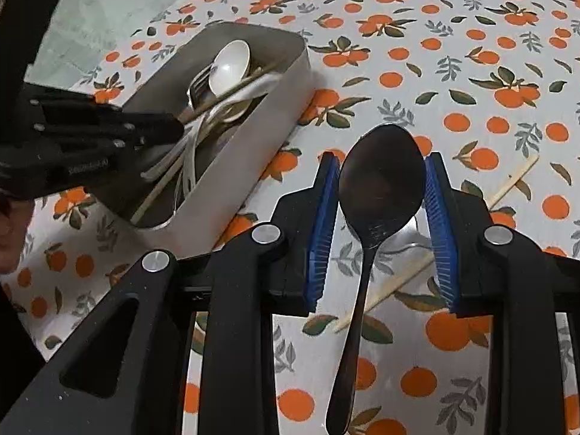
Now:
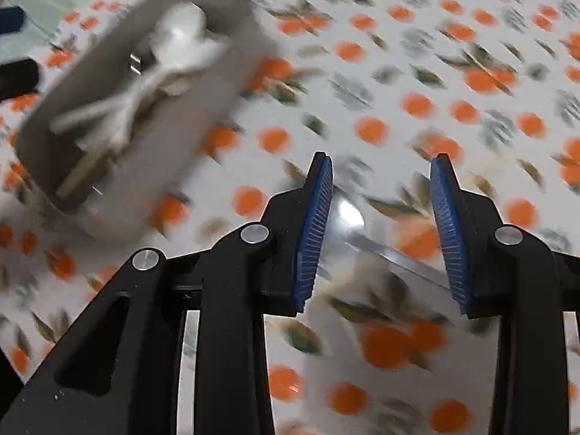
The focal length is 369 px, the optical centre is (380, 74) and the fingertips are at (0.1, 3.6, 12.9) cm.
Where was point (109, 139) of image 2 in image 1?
[174, 165]
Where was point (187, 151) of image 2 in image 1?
[252, 175]
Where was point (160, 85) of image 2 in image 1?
[217, 114]
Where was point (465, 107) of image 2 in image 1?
[497, 121]
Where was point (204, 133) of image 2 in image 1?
[267, 159]
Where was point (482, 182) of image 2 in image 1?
[521, 184]
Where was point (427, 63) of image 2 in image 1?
[460, 85]
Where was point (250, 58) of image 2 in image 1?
[300, 89]
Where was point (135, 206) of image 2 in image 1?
[206, 227]
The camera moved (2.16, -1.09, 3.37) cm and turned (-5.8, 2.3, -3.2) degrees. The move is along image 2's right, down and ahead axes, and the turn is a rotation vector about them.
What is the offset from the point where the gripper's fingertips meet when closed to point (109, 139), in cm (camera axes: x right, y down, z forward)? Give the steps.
In image 1: (174, 165)
Lens distortion: too large to triangulate
Depth by eye ≈ 21.0 cm
Right of the camera ≈ -19.6 cm
Down from the camera ≈ 4.7 cm
Offset = (right, down, depth) - fingertips = (-19.6, 4.7, 21.0) - (0.1, 3.6, 12.9) = (-19.7, 1.1, 8.1) cm
Is that point where the fingertips would close? no
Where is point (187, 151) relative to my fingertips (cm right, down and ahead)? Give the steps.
In image 1: (252, 175)
Lens distortion: too large to triangulate
Depth by eye ≈ 21.8 cm
Right of the camera ≈ -12.9 cm
Down from the camera ≈ 5.1 cm
Offset = (right, down, depth) - fingertips = (-12.9, 5.1, 21.8) - (0.1, 3.6, 12.9) = (-13.0, 1.5, 8.9) cm
Is that point where the fingertips would close? no
